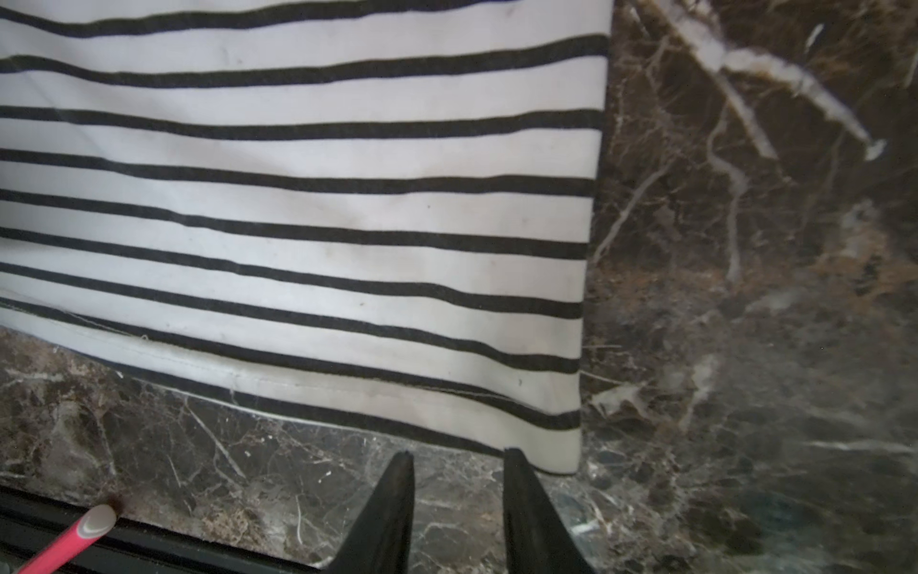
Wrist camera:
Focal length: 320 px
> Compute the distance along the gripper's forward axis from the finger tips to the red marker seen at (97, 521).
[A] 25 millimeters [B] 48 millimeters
B
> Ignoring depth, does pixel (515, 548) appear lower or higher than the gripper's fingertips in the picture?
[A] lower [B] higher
A
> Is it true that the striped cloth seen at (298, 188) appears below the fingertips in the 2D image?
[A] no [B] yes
A
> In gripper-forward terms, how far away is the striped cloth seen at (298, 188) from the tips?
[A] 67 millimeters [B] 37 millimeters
A
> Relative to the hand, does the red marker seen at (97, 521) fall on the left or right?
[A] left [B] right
A
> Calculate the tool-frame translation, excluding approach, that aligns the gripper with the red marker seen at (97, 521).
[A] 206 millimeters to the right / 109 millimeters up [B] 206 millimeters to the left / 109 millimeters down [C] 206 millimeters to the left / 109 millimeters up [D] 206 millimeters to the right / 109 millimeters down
B
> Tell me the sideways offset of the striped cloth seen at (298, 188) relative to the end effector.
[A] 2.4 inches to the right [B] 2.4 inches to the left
B
